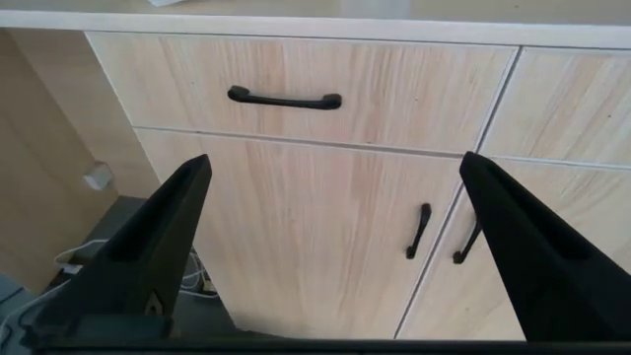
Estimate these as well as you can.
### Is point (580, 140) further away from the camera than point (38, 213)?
no

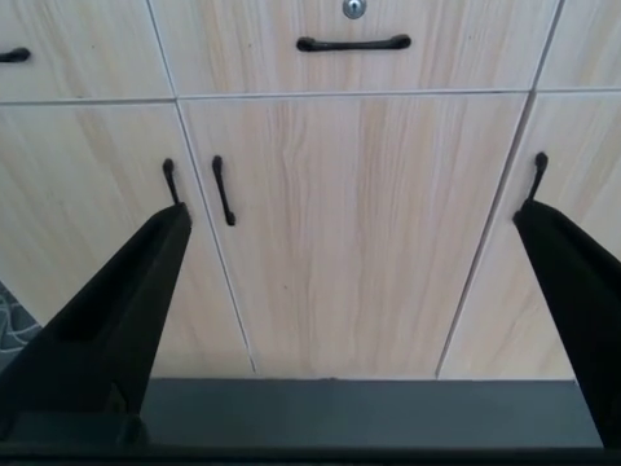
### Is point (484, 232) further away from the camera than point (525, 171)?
yes

